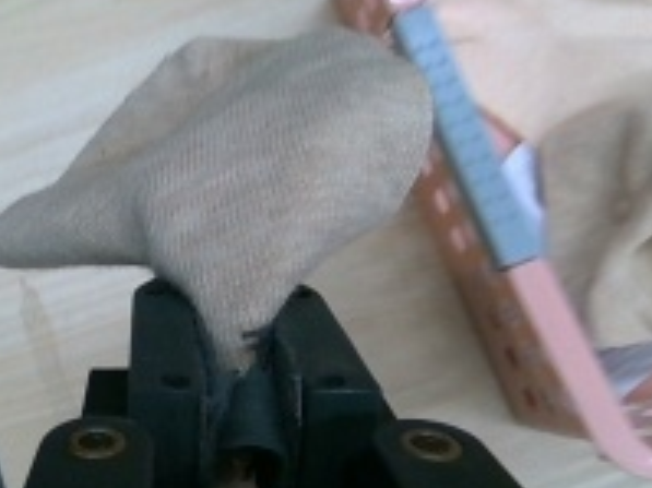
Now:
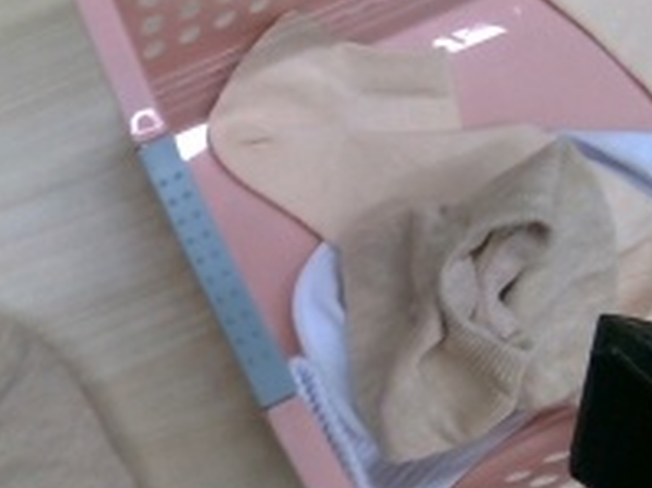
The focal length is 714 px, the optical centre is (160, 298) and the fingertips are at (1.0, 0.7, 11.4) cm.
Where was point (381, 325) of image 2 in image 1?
[585, 223]
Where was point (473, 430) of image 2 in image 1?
out of view
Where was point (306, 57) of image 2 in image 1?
out of view
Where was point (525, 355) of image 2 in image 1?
out of view
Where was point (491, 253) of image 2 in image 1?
out of view
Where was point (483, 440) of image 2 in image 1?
out of view
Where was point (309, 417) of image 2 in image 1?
[550, 279]
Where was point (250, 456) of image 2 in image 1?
[432, 343]
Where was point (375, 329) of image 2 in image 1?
[578, 225]
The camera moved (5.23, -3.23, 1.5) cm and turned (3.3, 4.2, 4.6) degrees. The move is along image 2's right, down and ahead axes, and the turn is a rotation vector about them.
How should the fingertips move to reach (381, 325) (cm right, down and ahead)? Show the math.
In image 1: (585, 223)
Lens distortion: small
Without the rotation = (585, 223) rotated by (-3.3, -4.2, -4.6) degrees = (510, 236)
Disparity in x = 510 - 381 = 129 px
Pixels from centre = 510 - 160 = 350 px
Depth = (focal length · move right - pixels from centre · move ahead) / disparity = (714 · 5.23 - 350 · 1.5) / 129 = (3734.22 - 525) / 129 = 3209.22 / 129 = 24.9 cm
Right of the camera = (x - centre x) · depth / focal length = (381 - 160) · 24.9 / 714 = 7.7 cm
Down from the camera = (y - centre y) · depth / focal length = (325 - 298) · 24.9 / 714 = 0.9 cm
From the fingertips = (right, down, depth) - fingertips = (7.7, 0.9, 24.9) - (1.0, 0.7, 11.4) = (6.7, 0.2, 13.5) cm
Between the fingers? no
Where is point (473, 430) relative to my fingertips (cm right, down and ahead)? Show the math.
In image 1: out of view, so can't triangulate
Depth by eye ≈ 21.6 cm
Right of the camera = (x - centre x) · depth / focal length = (473 - 160) · 21.6 / 714 = 9.5 cm
Down from the camera = (y - centre y) · depth / focal length = (430 - 298) · 21.6 / 714 = 4.0 cm
From the fingertips = (right, down, depth) - fingertips = (9.5, 4.0, 21.6) - (1.0, 0.7, 11.4) = (8.5, 3.3, 10.2) cm
Between the fingers? no
